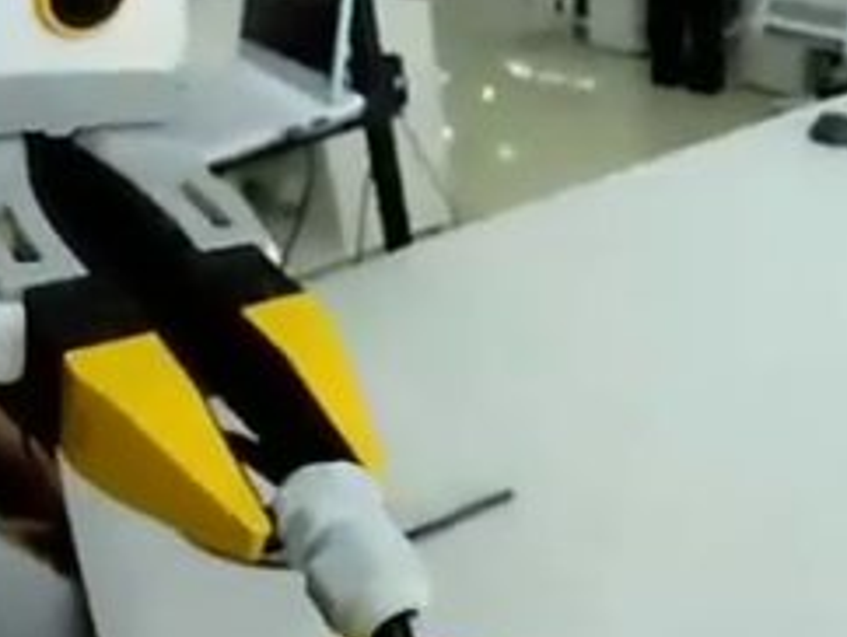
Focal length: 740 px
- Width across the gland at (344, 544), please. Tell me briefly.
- 1.8 cm, roughly.
